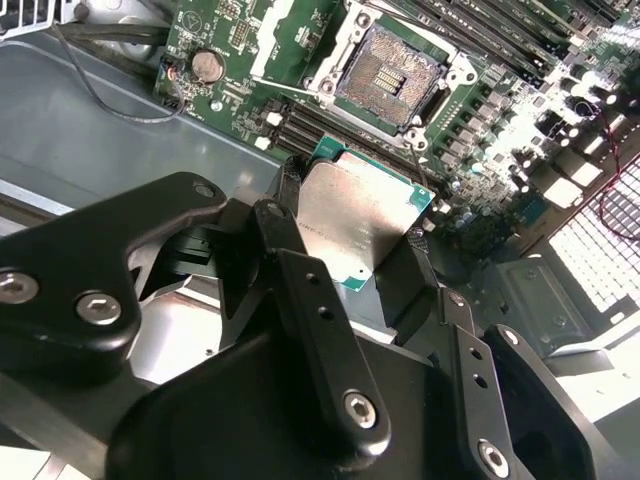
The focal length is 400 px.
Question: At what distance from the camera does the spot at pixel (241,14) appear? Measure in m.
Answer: 0.251 m

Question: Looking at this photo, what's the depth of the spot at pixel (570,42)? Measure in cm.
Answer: 24.6 cm

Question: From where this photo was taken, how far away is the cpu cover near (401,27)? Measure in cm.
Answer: 25.0 cm

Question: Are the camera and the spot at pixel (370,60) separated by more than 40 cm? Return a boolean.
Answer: false

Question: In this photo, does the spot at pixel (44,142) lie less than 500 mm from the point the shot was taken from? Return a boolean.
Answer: true

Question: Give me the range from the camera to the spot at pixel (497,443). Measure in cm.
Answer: 7.2 cm

